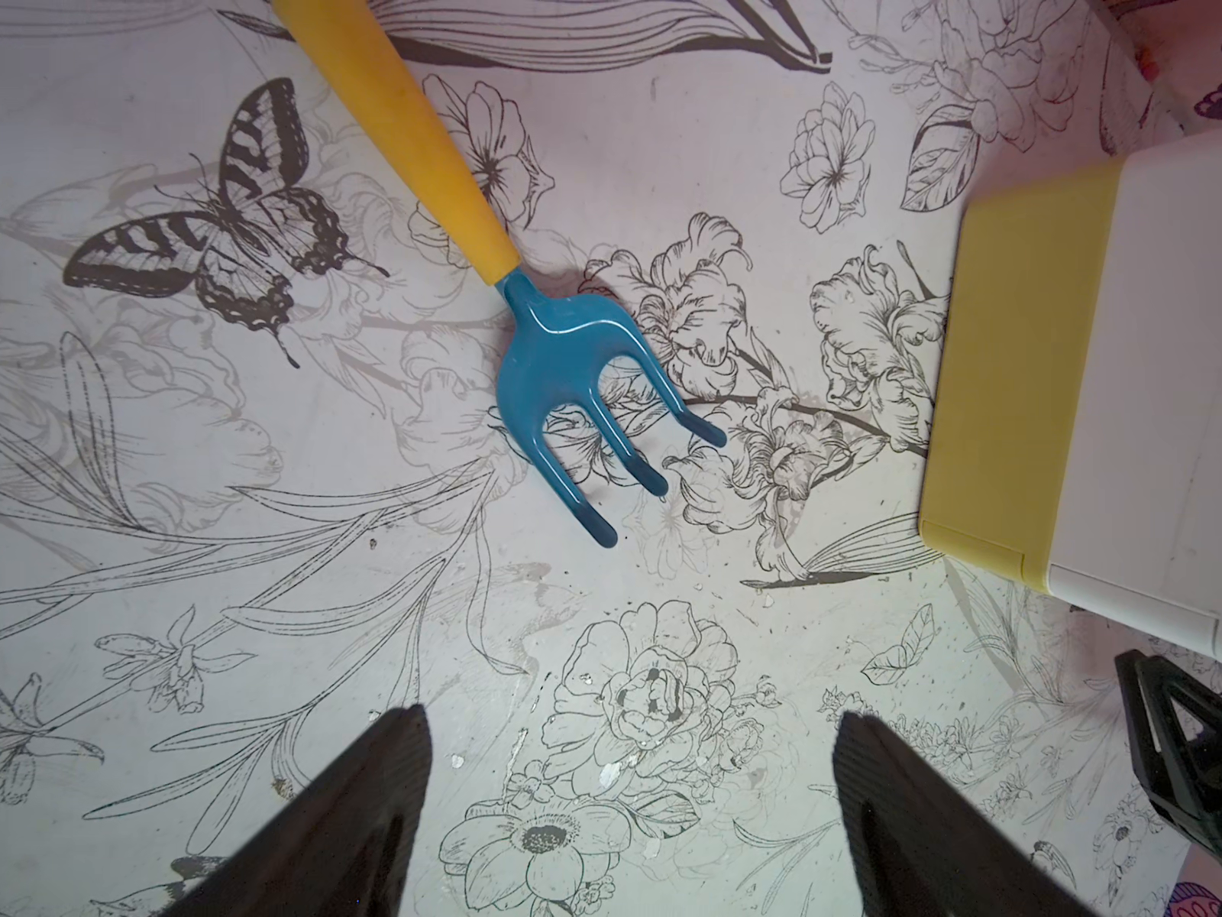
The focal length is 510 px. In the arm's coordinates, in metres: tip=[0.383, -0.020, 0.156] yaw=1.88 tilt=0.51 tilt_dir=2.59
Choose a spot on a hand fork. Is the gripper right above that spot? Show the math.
Hand fork: pixel (576, 332)
Spot straight below the gripper: (507, 523)
Error right in the picture ≈ 0.029 m
Error up in the picture ≈ 0.078 m
Picture right, in the arm's axes = (cos(yaw), sin(yaw)) = (cos(1.88), sin(1.88)) = (-0.304, 0.953)
Picture up, in the arm's axes = (-sin(yaw), cos(yaw)) = (-0.953, -0.304)
Move = error right * picture right + error up * picture up = 0.029 * (-0.304, 0.953) + 0.078 * (-0.953, -0.304) = (-0.083, 0.004) m
New position = tip + move = (0.383, -0.020) + (-0.083, 0.004) = (0.300, -0.016) m
Length of the move = sqrt((-0.083)^2 + 0.004^2) = 0.083 m
Lined up (within 0.02 m)? 0.083 >= 0.02, so no
